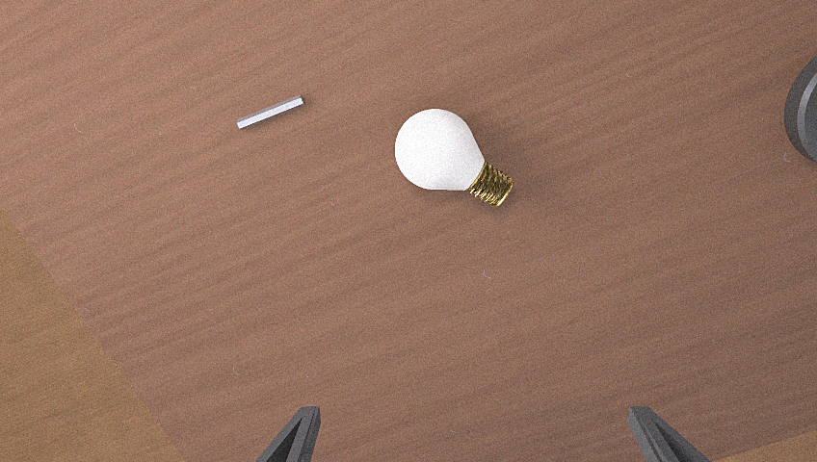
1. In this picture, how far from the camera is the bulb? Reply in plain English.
Close to 39.4 centimetres.
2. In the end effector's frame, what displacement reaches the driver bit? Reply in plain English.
Shift 12.4 centimetres left, 2.7 centimetres up and 31.3 centimetres forward.
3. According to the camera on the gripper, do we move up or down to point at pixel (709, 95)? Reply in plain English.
Up, toward pixel (709, 95).
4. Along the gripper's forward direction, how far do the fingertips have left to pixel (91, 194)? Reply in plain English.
Around 32.5 centimetres forward.
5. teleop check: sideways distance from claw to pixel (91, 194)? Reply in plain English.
27.5 centimetres left to line up with pixel (91, 194).
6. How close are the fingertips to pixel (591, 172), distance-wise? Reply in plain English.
Approximately 33.8 centimetres.
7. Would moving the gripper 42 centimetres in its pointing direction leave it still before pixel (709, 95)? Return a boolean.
False
